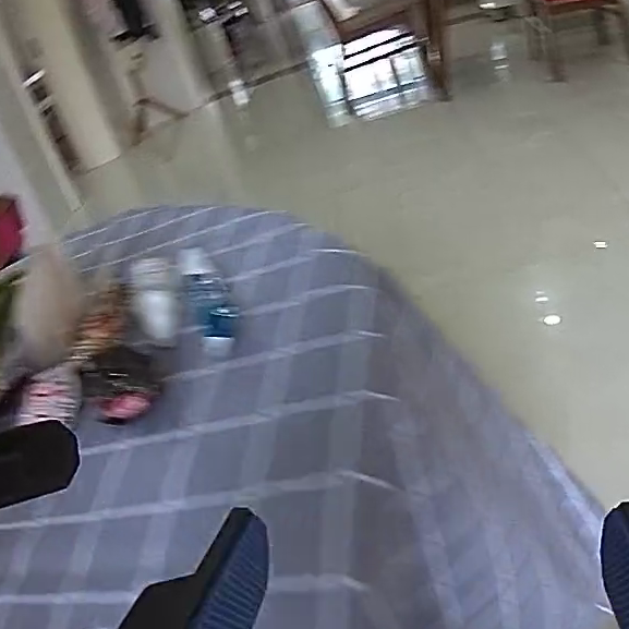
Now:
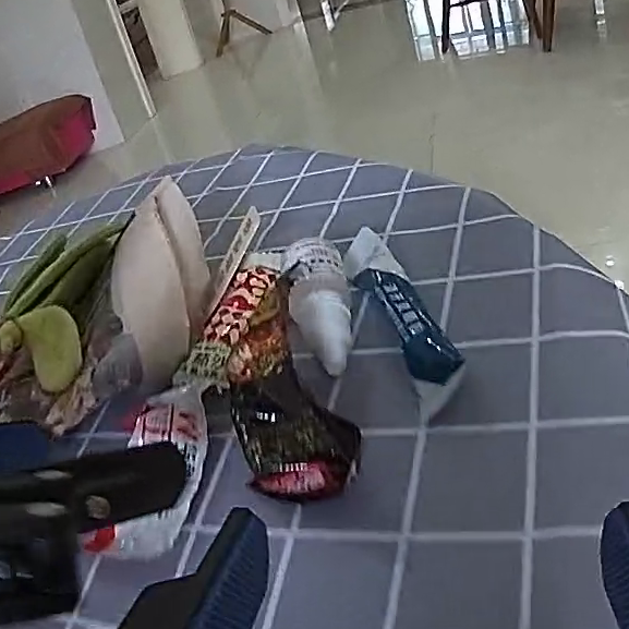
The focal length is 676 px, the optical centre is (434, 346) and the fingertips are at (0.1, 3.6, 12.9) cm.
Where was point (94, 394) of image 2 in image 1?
[5, 381]
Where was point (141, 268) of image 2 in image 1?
[36, 296]
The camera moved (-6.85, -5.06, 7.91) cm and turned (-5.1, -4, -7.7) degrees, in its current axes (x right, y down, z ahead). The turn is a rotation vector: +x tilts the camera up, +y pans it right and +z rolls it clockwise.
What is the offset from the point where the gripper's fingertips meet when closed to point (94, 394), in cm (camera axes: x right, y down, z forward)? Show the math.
Match in image 1: (5, 381)
Lens distortion: significant, but it mostly cancels in the depth
Corrected for the turn = (5, 381) rotated by (5.1, 4, 7.7) degrees = (70, 268)
Shift in y = 268 − 394 = -126 px
Pixels from centre = 268 − 346 = -78 px
Depth = (focal length × move down − pixels from centre × move ahead) / shift = (676 × (-5.06) − (-78) × 7.91) / (-126) = (-3420.56 − (-616.98)) / (-126) = -2803.58 / (-126) = 22.3 cm
Right of the camera ≈ -12.4 cm
Down from the camera ≈ 1.7 cm
From the fingertips = (right, down, depth) − fingertips = (-12.4, 1.7, 22.3) − (0.1, 3.6, 12.9) = (-12.5, -1.9, 9.4) cm
Would the fingertips close on that exact spot? no
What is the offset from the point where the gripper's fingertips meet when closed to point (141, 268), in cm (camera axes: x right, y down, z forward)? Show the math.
Match in image 1: (36, 296)
Lens distortion: too large to triangulate
Depth ≈ 23.3 cm
Right of the camera ≈ -10.9 cm
Down from the camera ≈ -2.9 cm
From the fingertips = (right, down, depth) − fingertips = (-10.9, -2.9, 23.3) − (0.1, 3.6, 12.9) = (-11.0, -6.5, 10.4) cm
Would the fingertips close on that exact spot? no
